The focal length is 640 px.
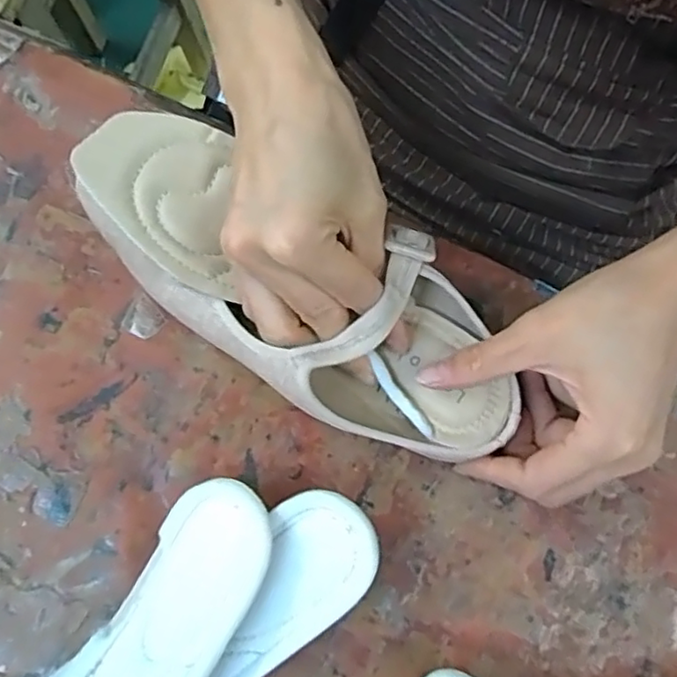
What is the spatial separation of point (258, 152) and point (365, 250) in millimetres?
63

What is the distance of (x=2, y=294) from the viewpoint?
34.0 centimetres

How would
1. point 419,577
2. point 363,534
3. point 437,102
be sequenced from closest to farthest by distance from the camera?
point 363,534 → point 419,577 → point 437,102

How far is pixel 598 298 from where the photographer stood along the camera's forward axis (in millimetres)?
270

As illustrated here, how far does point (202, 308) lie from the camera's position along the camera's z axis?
30.7 centimetres

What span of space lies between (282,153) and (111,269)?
5.38 inches

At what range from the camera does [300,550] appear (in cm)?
28.3

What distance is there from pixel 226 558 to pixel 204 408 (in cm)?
7.8

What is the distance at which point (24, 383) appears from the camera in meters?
0.328

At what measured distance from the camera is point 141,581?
29.4 cm

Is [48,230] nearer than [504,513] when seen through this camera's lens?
No

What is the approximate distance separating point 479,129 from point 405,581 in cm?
25.7

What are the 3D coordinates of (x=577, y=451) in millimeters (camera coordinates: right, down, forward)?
(99, 47, 264)

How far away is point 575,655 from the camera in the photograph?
0.299 metres

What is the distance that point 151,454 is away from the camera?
12.64 inches

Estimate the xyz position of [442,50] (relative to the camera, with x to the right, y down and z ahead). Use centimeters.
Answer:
(5.9, -16.4, 36.2)

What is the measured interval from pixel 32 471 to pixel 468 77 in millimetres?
311

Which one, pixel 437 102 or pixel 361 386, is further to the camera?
pixel 437 102

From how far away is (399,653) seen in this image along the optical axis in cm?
29.8

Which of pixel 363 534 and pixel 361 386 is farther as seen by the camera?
pixel 361 386

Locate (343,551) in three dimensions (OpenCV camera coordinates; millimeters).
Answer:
(2, 92, 277)

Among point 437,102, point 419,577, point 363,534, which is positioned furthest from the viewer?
point 437,102

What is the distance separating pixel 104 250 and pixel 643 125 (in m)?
0.307
